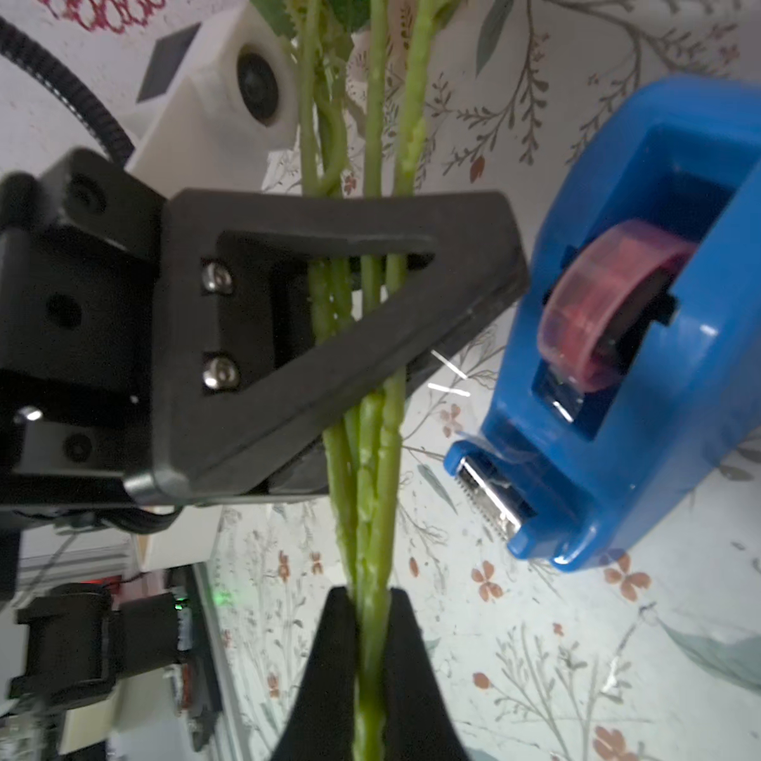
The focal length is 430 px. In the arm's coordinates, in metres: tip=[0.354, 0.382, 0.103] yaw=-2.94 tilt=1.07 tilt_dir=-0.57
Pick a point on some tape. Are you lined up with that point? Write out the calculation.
Tape: at (741, 408)
Spot straight below the gripper: (571, 564)
Error right in the picture ≈ 0.057 m
Error up in the picture ≈ 0.043 m
Picture right, in the arm's axes = (cos(yaw), sin(yaw)) = (cos(-2.94), sin(-2.94)) = (-0.980, -0.200)
Picture up, in the arm's axes = (-sin(yaw), cos(yaw)) = (0.200, -0.980)
Move = error right * picture right + error up * picture up = 0.057 * (-0.980, -0.200) + 0.043 * (0.200, -0.980) = (-0.047, -0.054) m
Target = tip + move = (0.354, 0.382) + (-0.047, -0.054) = (0.307, 0.328) m
Length of the move = sqrt((-0.047)^2 + (-0.054)^2) = 0.072 m
Lined up (within 0.02 m)? 0.072 >= 0.02, so no
